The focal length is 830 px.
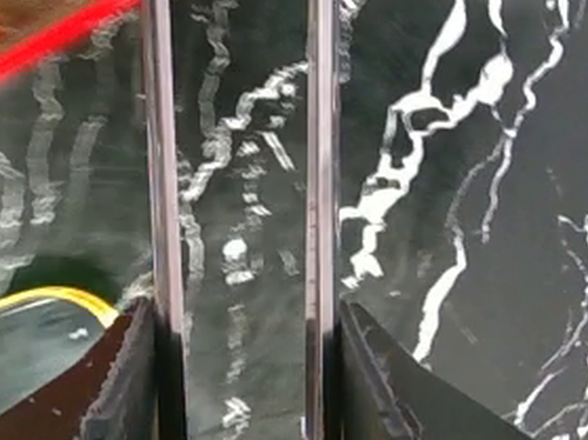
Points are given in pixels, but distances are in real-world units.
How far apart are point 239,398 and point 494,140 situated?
0.516 feet

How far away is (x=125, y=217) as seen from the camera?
33.5cm

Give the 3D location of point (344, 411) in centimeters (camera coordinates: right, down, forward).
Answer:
(0.7, 2.7, 11.6)

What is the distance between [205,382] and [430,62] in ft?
0.545

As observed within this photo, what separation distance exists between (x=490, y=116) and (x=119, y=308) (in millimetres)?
177

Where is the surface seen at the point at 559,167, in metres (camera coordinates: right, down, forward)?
(0.117, -0.023, 0.368)

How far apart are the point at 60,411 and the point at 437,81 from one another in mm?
284

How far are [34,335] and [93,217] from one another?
0.054 metres

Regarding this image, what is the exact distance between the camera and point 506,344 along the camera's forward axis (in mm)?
379

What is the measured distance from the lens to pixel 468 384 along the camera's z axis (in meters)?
0.379

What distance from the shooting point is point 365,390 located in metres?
0.100

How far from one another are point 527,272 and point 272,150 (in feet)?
0.423

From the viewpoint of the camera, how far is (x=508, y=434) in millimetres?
87

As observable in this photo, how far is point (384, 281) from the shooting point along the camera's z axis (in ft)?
1.188

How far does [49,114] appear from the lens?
322 millimetres

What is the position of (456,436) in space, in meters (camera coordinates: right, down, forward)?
(0.016, 0.022, 0.085)

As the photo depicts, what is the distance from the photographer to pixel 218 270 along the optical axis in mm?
347

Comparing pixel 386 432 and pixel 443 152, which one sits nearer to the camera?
pixel 386 432

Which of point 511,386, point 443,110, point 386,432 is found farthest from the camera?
point 511,386

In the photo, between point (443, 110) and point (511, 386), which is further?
point (511, 386)

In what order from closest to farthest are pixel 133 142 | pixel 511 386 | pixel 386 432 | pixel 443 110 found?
1. pixel 386 432
2. pixel 133 142
3. pixel 443 110
4. pixel 511 386

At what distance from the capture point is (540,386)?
386 millimetres
